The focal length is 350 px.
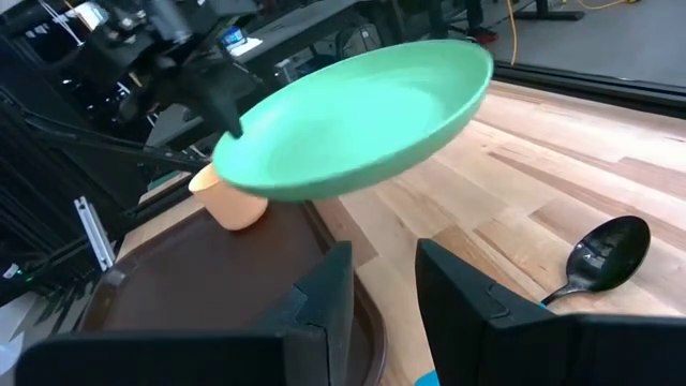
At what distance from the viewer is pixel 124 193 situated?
766 mm

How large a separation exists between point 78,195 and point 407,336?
0.699 m

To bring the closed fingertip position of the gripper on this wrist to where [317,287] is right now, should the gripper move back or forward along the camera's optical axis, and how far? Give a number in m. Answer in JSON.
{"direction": "back", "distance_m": 0.037}

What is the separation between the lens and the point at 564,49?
256.8cm

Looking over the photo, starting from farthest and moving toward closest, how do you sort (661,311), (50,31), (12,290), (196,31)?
1. (50,31)
2. (12,290)
3. (196,31)
4. (661,311)

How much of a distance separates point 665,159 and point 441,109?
0.214 m

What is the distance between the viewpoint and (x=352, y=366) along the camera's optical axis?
0.280 meters

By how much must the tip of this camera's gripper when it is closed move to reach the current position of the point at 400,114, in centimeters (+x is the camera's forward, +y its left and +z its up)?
(20.7, -3.7, 9.1)

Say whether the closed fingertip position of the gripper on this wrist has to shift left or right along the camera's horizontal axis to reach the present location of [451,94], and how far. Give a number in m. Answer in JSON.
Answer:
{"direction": "right", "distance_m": 0.077}

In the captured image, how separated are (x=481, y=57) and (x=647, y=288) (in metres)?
0.206

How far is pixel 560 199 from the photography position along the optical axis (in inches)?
12.85

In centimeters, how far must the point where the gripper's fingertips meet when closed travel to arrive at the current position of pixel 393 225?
29.1

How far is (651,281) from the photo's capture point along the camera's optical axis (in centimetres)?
23.9

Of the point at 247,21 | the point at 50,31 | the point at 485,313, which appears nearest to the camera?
the point at 485,313

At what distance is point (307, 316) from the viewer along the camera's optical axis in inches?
2.38

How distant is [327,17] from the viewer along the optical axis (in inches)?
41.36

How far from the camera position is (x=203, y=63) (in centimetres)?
32.4

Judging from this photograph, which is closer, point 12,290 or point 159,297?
point 159,297

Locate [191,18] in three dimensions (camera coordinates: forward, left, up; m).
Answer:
(0.291, 0.133, 0.149)

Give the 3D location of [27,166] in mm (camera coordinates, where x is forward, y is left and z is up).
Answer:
(620, 581, 50)

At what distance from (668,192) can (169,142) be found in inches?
43.52

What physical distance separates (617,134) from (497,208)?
15.1 cm

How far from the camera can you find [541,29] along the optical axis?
117.78 inches

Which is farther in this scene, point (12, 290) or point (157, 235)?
point (12, 290)

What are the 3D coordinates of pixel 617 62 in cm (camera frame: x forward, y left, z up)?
(215.6, -169.5, 82.7)

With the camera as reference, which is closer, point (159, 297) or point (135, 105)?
point (135, 105)

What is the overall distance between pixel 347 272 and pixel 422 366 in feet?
0.710
